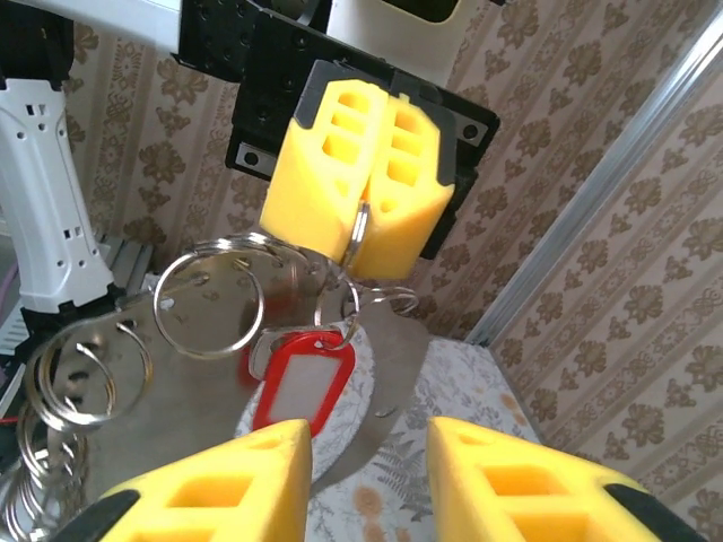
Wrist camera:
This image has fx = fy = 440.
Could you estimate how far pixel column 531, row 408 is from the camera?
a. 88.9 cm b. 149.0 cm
a.

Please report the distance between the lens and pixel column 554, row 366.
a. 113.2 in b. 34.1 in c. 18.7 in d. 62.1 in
b.

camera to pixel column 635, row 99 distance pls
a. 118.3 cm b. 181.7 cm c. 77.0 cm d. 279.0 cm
c.

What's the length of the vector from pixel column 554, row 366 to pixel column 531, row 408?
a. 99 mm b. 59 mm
a.

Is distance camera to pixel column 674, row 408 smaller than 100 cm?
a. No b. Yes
b.

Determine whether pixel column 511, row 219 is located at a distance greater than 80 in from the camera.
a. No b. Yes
a.

